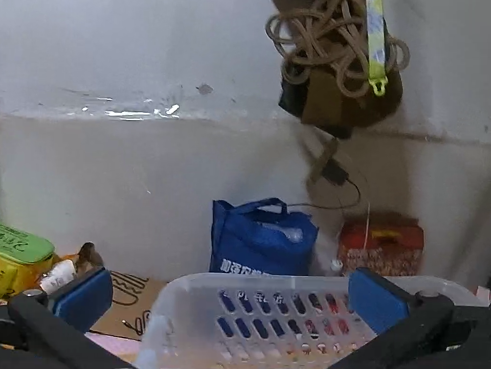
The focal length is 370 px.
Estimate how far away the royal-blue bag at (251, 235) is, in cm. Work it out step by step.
Real size ≈ 26.0 cm
Endpoints: (210, 234), (316, 238)
Size in the image = √((316 - 210)² + (238 - 234)²) = 106 px
Distance = focal length · real size / size in the image = 370 · 26.0 / 106 = 90.8 cm
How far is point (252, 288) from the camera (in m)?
0.308
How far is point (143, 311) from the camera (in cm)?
89.8
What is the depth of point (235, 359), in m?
0.313
